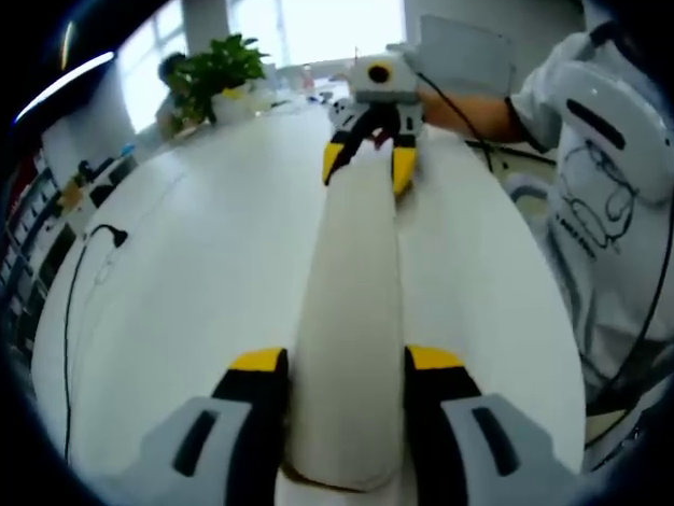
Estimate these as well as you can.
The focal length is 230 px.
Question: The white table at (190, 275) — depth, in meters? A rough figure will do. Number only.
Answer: 0.19

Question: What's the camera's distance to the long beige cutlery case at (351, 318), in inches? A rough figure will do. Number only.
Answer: 4

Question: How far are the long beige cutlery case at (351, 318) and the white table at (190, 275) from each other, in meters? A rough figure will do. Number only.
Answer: 0.18

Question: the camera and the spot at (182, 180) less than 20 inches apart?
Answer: yes

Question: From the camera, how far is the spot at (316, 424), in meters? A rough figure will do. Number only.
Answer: 0.07

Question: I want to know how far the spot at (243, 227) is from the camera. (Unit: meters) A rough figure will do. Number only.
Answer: 0.23

